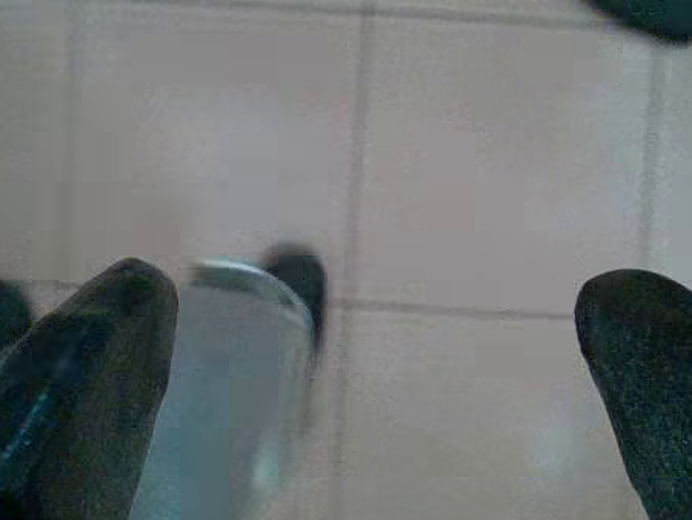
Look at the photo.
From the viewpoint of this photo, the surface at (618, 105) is 62.9 cm away.
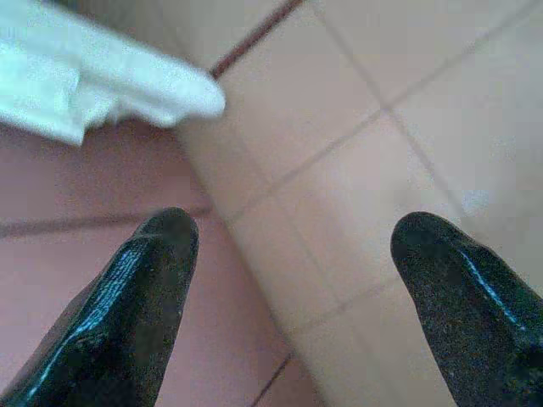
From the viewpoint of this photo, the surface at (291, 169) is 81.1 cm away.
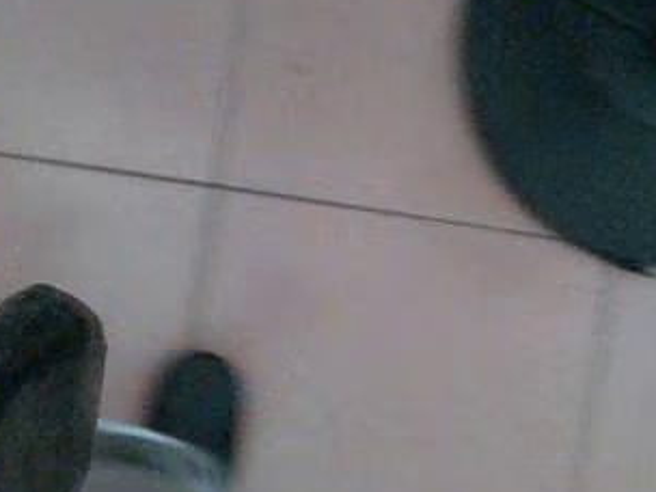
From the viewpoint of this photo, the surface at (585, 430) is 66.7 cm away.
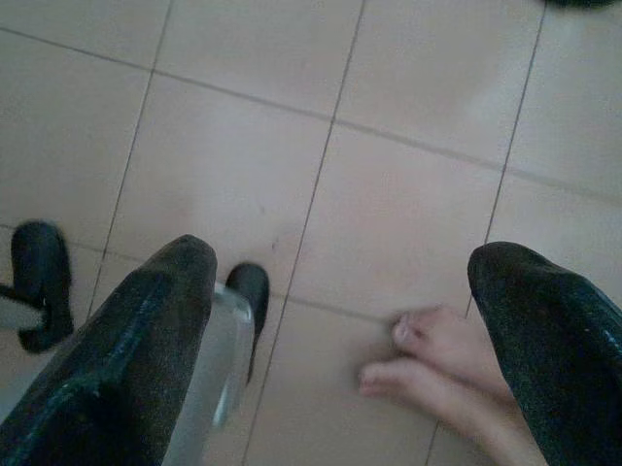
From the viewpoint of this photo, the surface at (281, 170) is 65.4 cm away.
